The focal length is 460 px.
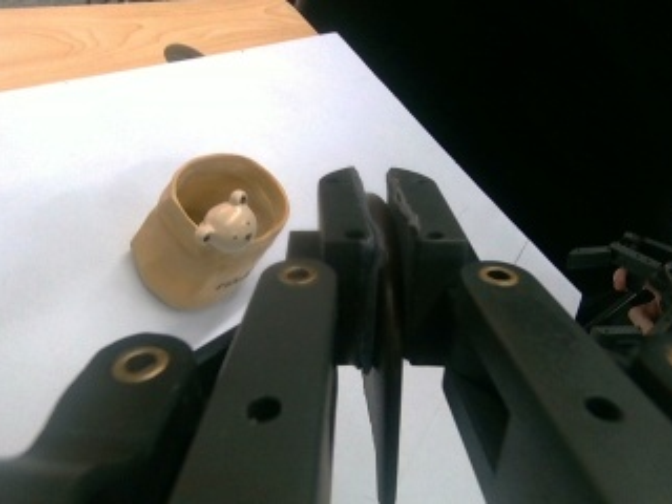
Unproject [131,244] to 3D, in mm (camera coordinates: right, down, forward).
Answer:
(-132, -5, 296)

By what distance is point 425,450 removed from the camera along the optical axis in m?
0.351

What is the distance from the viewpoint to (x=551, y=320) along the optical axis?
0.068 meters

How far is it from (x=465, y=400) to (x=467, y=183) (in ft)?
1.861

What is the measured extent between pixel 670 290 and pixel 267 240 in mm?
385

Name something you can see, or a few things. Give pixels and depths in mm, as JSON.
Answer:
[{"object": "tan cup", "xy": [208, 232], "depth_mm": 233}]

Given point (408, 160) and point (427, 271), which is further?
point (408, 160)

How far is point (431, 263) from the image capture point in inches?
3.38

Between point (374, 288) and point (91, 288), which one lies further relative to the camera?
point (91, 288)

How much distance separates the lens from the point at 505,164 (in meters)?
1.096

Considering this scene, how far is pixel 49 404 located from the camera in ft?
0.785

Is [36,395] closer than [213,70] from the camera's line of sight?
Yes

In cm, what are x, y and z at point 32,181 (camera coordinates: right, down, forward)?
(-19.7, -4.6, 29.7)

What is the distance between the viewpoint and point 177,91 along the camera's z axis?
0.410m

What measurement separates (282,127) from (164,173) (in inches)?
5.84

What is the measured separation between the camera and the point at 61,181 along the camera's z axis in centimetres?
30.8

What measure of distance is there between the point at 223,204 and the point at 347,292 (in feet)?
0.548

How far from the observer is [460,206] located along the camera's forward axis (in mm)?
571
